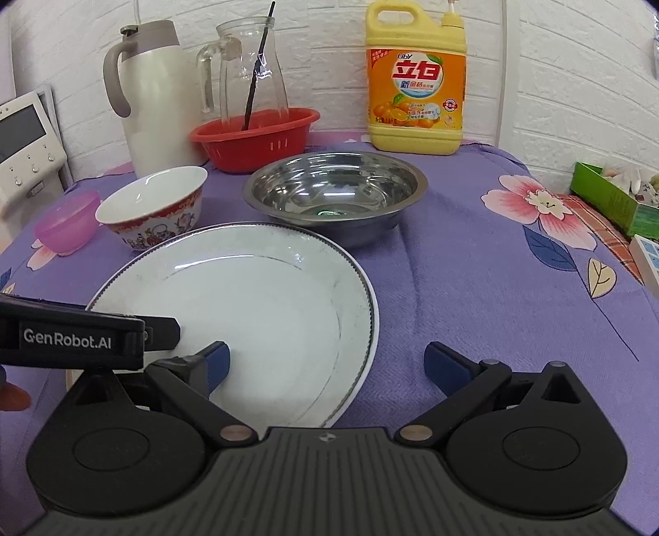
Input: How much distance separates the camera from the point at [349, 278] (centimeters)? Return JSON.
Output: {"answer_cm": 16.7}
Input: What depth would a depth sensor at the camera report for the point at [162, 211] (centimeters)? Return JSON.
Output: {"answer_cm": 20.5}
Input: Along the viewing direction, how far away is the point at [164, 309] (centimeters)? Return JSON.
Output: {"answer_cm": 18.0}
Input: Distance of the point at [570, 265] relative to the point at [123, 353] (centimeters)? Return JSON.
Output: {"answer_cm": 28.9}
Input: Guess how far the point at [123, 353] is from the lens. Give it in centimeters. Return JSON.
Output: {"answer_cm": 8.9}
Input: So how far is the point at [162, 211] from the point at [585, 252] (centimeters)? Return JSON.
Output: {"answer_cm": 35.5}
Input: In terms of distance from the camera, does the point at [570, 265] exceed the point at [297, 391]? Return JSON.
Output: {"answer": true}
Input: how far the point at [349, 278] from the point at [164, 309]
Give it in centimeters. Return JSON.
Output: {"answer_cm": 12.2}
